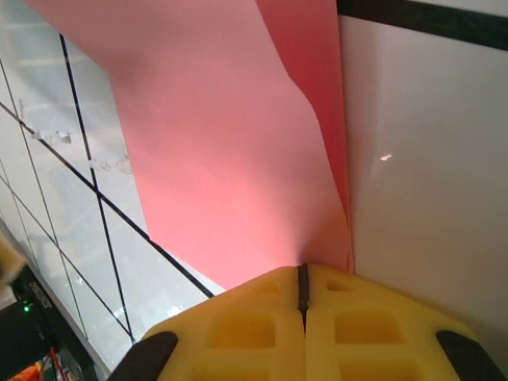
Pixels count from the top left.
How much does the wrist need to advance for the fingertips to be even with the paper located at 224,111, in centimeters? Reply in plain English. 1.7 cm from the fingertips.
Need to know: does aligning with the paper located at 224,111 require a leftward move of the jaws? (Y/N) Y
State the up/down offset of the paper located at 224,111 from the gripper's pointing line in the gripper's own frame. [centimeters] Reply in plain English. Jog 3.6 cm up.
